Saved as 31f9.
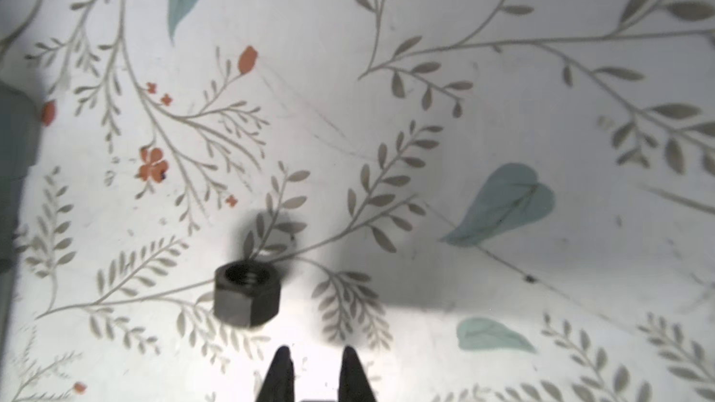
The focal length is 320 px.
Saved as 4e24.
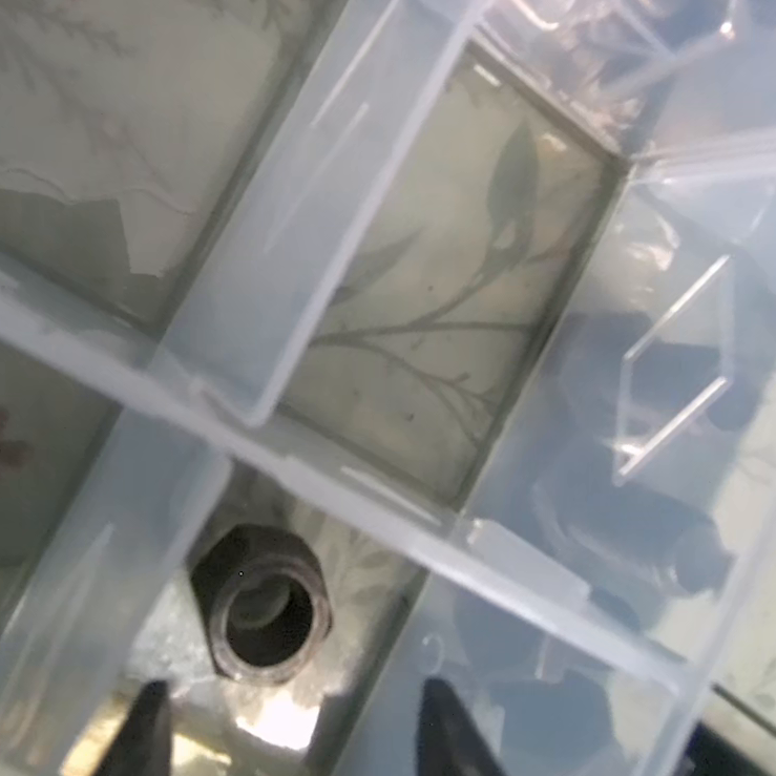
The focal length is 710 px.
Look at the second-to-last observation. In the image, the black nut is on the left.
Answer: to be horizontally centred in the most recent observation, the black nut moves right.
